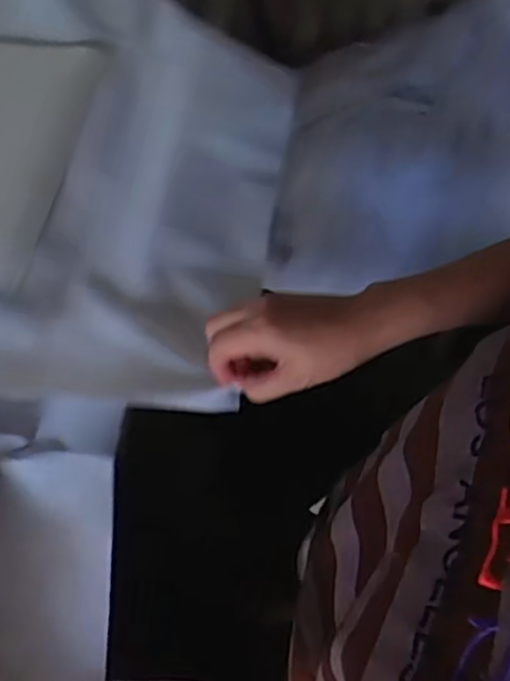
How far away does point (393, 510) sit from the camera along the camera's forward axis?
1.220ft

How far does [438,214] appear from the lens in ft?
3.634

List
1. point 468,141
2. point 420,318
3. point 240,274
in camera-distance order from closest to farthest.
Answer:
1. point 420,318
2. point 240,274
3. point 468,141

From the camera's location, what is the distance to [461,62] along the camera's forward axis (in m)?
1.099

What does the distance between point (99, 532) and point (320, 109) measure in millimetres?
744

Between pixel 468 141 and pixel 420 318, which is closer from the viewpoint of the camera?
pixel 420 318

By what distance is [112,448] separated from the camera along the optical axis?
0.551 m

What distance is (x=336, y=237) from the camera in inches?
42.83

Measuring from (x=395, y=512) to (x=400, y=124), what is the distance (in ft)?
2.834

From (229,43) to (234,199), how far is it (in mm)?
218

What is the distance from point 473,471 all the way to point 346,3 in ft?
3.520

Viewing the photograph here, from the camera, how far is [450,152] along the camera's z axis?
1098 millimetres

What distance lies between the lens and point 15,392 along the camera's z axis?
1.829 ft

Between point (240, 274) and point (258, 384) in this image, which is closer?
point (258, 384)

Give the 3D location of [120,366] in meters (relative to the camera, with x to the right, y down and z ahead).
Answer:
(-0.108, 0.020, 0.563)

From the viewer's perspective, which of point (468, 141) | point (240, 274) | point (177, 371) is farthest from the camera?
point (468, 141)

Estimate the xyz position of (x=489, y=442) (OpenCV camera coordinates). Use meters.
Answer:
(0.104, 0.045, 0.310)

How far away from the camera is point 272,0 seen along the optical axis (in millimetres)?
1120

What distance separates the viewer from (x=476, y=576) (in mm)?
279

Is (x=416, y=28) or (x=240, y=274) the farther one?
(x=416, y=28)

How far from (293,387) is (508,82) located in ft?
2.641

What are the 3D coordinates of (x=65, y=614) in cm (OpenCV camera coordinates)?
(-14.5, 21.0, 55.1)

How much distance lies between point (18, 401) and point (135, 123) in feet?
1.125
